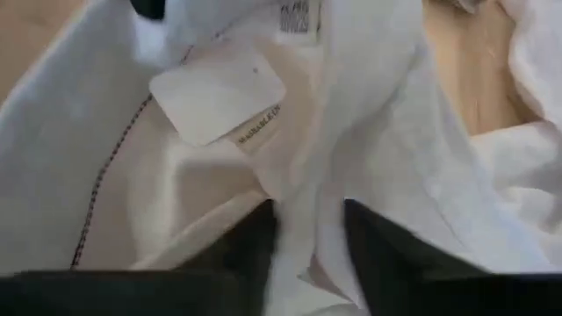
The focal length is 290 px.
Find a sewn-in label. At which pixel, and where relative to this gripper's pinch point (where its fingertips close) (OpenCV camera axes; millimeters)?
[254,128], offset (-25, -36, 38)

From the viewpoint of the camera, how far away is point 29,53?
18.8 cm

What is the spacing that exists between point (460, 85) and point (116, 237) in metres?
0.295

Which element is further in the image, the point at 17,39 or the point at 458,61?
the point at 458,61

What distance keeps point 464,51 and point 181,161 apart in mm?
288

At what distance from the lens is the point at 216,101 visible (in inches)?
6.03

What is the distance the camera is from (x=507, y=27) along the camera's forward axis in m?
0.309

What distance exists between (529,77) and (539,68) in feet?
0.066

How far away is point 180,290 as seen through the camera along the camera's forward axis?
1.39 inches

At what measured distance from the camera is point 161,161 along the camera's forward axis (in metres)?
0.158

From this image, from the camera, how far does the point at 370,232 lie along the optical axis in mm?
80

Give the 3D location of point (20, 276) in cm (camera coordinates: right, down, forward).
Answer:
(-3.3, 1.5, 3.5)

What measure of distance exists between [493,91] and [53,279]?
1.095 ft

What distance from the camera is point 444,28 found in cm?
28.6

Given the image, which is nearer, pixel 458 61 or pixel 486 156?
pixel 486 156

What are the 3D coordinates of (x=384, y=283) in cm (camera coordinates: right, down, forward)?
(2.6, 3.1, 7.3)

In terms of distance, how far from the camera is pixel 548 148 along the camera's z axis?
8.26 inches

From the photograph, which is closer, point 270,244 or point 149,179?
point 270,244

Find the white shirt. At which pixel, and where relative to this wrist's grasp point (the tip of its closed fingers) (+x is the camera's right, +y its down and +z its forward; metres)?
(385, 132), offset (0.043, -0.034, 0.038)
